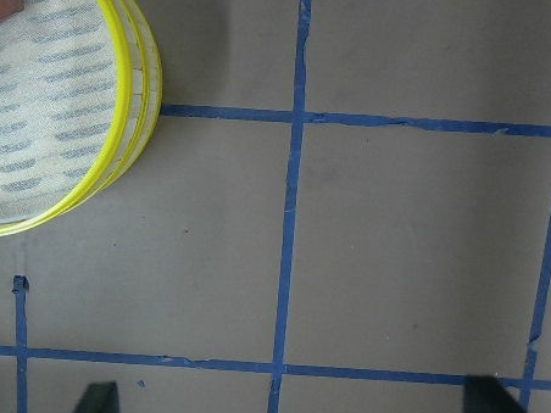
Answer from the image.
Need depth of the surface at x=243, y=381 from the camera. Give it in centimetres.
54.0 cm, roughly.
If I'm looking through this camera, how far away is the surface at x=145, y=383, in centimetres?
About 53.8 cm from the camera.
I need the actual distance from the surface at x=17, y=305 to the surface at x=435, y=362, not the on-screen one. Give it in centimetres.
Looks like 39.2 cm.
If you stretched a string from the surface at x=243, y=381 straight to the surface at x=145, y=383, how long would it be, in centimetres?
It comes to 9.3 cm.
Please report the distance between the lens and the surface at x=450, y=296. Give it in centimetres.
Somewhere near 52.7 cm.
